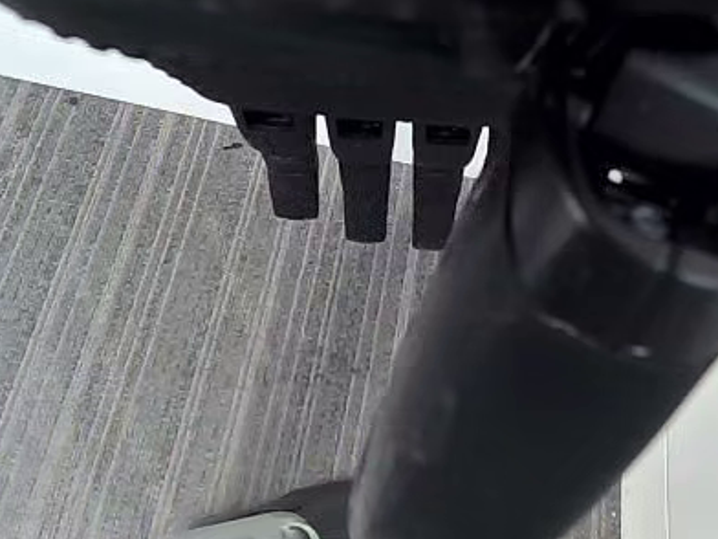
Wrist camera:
From where this photo was taken, how far away is point (35, 109)? 73.7 cm
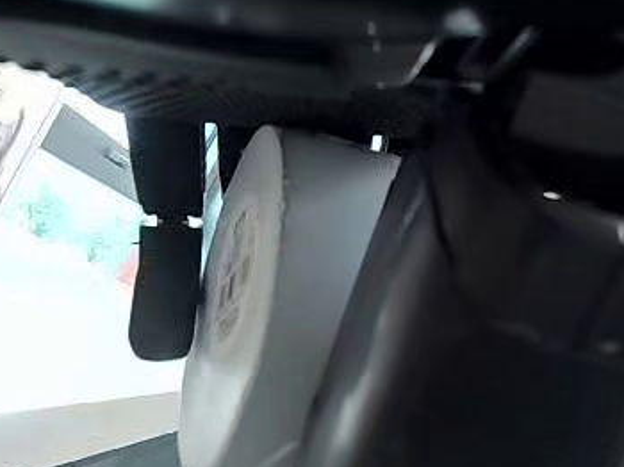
From where this photo was taken, how far away is point (419, 450)? 6.1 cm
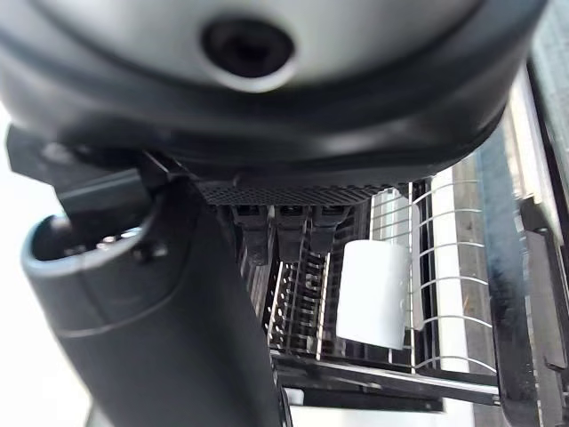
From where this photo was taken, how far away is point (226, 366)? 6.3 cm
